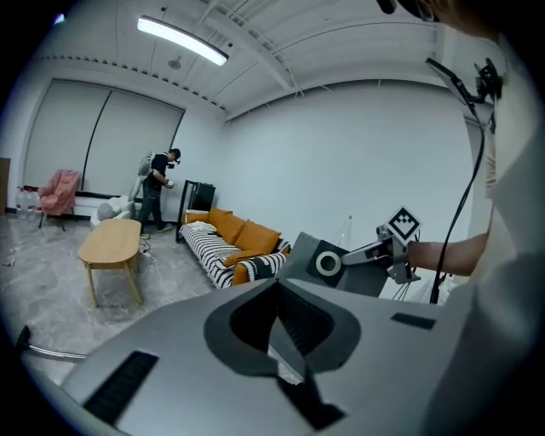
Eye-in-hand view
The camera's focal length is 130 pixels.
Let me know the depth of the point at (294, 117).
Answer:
1.55 m.
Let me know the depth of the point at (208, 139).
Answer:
2.50 m.
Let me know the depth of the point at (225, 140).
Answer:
2.68 m.
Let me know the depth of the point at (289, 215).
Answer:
1.50 m.
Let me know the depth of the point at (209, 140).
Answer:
2.52 m.
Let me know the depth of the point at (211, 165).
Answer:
2.71 m.
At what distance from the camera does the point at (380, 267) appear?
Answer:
0.23 m.
